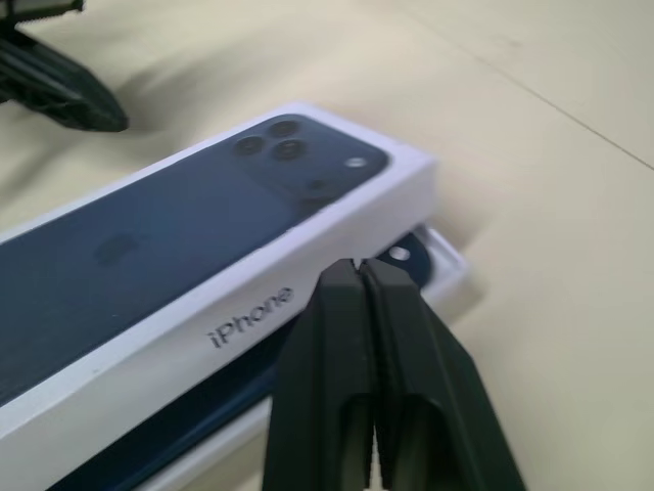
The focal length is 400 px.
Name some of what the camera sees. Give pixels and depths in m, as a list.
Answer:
- white box (451,268): 0.151 m

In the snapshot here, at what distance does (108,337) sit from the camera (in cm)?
10.2

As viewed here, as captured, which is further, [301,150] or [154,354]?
[301,150]

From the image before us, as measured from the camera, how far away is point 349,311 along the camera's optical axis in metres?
0.070

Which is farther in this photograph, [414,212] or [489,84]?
[489,84]

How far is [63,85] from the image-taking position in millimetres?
198

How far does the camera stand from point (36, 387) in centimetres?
9.4

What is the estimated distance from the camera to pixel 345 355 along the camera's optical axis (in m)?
0.062

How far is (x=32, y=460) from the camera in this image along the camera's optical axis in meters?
0.094

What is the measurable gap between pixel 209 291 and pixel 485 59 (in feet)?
0.773

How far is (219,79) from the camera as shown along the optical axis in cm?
25.6

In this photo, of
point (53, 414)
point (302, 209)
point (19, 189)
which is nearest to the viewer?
point (53, 414)

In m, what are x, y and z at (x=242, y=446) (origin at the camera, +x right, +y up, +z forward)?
(-0.023, -0.058, 0.116)

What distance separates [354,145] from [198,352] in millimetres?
94

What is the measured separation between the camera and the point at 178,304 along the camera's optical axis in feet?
0.345

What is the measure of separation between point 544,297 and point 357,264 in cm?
8.0

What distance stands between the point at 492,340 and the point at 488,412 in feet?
0.310

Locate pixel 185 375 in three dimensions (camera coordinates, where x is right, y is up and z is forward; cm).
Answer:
(-3.6, -3.5, 10.6)
